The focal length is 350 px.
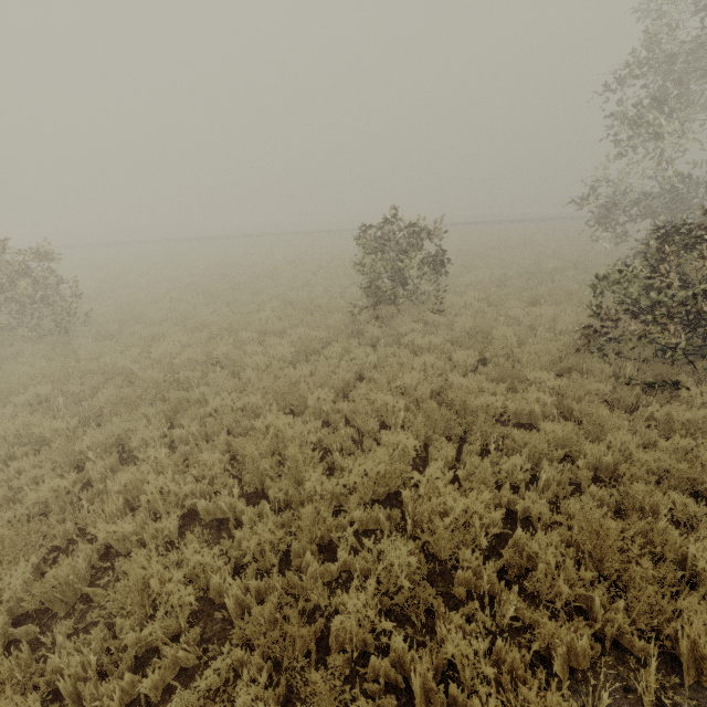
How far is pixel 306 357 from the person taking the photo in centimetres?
902

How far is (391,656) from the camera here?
9.89 ft

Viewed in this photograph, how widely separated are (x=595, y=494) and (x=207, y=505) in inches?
196

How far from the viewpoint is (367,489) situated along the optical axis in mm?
4668

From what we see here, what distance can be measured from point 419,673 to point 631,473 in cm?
357

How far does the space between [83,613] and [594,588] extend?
510cm

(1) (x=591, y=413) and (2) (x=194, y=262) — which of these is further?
(2) (x=194, y=262)

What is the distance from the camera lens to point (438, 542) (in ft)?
12.8

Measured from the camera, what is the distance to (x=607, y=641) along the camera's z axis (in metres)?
3.06

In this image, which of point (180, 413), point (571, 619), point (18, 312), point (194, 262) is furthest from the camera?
point (194, 262)

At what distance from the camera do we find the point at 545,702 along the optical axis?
8.06ft

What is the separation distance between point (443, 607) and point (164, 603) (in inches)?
105

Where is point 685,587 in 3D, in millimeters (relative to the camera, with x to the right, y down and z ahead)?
(3375, 2375, 3594)

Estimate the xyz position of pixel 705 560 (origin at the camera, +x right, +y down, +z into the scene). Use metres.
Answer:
(3.36, 1.98, 3.38)

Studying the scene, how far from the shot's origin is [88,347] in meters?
9.93

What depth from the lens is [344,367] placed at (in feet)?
25.8

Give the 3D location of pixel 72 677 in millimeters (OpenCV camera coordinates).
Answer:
(-2322, 2678, 2920)

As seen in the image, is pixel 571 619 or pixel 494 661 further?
pixel 571 619

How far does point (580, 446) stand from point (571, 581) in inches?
89.8

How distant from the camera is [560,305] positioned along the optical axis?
10.9 meters

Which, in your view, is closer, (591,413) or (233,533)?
(233,533)

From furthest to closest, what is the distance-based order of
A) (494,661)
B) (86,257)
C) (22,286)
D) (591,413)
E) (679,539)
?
1. (86,257)
2. (22,286)
3. (591,413)
4. (679,539)
5. (494,661)

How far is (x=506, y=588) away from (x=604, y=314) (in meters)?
6.07
